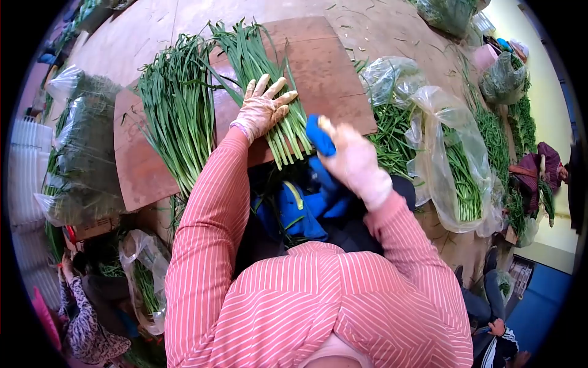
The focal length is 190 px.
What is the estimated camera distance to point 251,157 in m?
0.44

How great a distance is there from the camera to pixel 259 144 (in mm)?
430

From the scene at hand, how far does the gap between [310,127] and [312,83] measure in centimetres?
17.9

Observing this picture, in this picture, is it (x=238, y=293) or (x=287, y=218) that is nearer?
(x=238, y=293)

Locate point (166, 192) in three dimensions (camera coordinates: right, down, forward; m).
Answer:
(-0.343, 0.015, 0.410)

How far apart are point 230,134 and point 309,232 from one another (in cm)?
34.8

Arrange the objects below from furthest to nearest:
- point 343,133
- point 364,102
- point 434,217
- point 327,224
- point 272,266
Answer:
point 434,217, point 327,224, point 364,102, point 343,133, point 272,266

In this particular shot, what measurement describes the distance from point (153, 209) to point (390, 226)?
3.257ft

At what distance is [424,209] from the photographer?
0.84 meters

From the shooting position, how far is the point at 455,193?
561mm

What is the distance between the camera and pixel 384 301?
16.7 centimetres

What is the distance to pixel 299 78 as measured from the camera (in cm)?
42.2

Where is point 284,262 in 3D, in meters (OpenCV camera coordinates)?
(-0.017, 0.106, 0.250)

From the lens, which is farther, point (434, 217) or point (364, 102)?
point (434, 217)

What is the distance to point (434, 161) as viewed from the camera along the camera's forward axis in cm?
58.4

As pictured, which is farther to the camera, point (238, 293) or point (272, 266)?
point (272, 266)

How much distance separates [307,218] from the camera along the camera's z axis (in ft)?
1.71

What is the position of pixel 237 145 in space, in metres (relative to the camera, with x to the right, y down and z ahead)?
(-0.109, -0.077, 0.330)

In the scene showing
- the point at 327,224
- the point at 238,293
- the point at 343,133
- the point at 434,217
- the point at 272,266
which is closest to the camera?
the point at 238,293

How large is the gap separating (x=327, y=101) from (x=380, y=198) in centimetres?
28.8

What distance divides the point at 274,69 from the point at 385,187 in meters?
0.38

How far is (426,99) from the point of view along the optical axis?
446mm

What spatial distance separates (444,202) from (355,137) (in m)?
0.60
